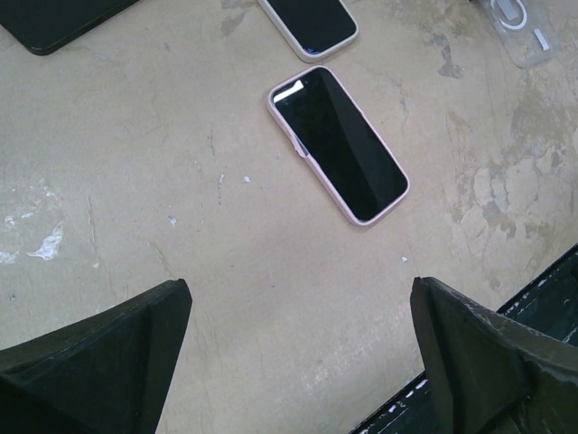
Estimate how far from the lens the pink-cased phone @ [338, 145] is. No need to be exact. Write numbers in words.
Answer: three hundred sixty-one millimetres
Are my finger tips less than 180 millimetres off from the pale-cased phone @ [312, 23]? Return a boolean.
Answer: false
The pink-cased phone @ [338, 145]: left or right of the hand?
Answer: right
